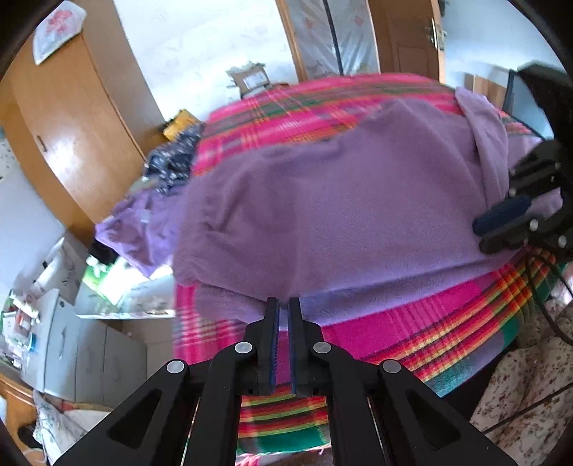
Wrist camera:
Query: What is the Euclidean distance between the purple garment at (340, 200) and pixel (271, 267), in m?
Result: It comes to 0.067 m.
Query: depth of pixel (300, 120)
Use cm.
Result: Somewhere near 33.0 cm.
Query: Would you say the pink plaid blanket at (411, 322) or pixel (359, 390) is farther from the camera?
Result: The more distant is the pink plaid blanket at (411, 322).
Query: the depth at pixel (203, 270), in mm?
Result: About 138 mm.
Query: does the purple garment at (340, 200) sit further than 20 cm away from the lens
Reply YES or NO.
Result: NO
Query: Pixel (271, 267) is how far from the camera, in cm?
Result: Roughly 13.8 cm from the viewpoint.
